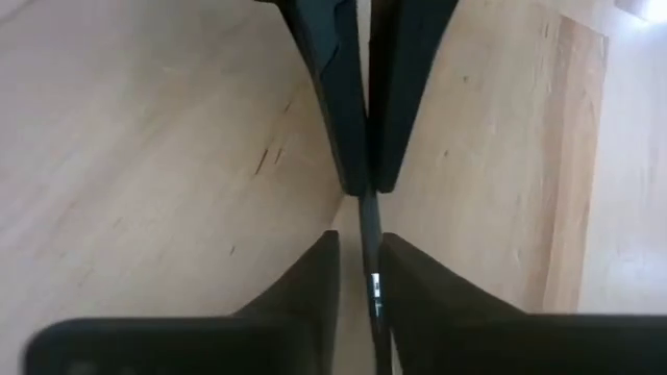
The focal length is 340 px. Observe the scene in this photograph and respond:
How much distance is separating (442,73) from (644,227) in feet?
0.308

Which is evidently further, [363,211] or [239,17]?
[239,17]

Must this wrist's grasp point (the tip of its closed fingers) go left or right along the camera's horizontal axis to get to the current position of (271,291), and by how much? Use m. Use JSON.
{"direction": "left", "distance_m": 0.022}

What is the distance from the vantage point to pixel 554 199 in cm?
12.0

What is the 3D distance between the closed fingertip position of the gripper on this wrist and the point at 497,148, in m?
0.062

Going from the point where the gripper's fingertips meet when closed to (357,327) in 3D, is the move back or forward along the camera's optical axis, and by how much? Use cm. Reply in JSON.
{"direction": "back", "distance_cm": 1.8}

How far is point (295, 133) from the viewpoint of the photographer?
11.0 centimetres

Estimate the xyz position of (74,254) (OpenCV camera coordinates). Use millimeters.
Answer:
(-66, 17, 86)

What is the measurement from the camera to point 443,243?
0.106 meters

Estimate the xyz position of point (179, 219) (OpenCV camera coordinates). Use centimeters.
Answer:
(-4.3, 0.8, 9.4)

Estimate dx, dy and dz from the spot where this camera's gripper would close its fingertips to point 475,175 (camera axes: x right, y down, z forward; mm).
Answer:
(40, -23, 8)

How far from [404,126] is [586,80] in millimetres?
112

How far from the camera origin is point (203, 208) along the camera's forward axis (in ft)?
0.316

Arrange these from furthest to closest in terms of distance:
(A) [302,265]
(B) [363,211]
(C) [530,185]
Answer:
(C) [530,185], (B) [363,211], (A) [302,265]

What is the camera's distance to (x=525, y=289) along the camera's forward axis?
4.17 inches

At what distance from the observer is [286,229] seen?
9.9 centimetres

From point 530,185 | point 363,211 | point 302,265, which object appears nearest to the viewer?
point 302,265

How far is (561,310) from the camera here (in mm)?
106

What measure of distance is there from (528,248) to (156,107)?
12.8cm

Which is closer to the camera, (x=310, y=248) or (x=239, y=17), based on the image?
(x=310, y=248)

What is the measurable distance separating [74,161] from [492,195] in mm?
130

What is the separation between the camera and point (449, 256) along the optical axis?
0.105m

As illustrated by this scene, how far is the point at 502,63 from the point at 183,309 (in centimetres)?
14.7

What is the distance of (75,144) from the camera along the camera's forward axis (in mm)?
96

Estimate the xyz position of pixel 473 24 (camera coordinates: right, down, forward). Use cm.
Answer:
(6.1, -7.1, 14.4)

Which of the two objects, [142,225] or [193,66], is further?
[193,66]
